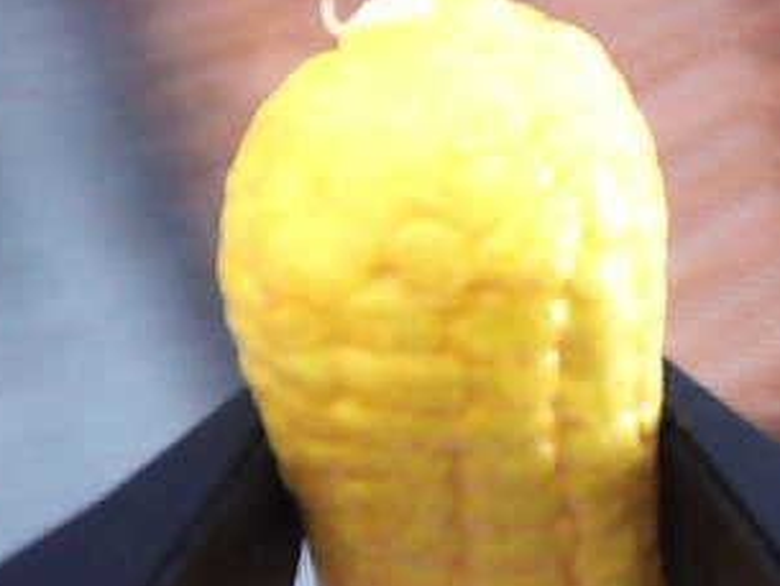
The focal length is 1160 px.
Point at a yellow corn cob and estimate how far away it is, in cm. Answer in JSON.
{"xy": [443, 231], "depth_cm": 10.0}
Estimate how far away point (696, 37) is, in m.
0.38
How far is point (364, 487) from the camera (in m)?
0.11
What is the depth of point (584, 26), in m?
0.36
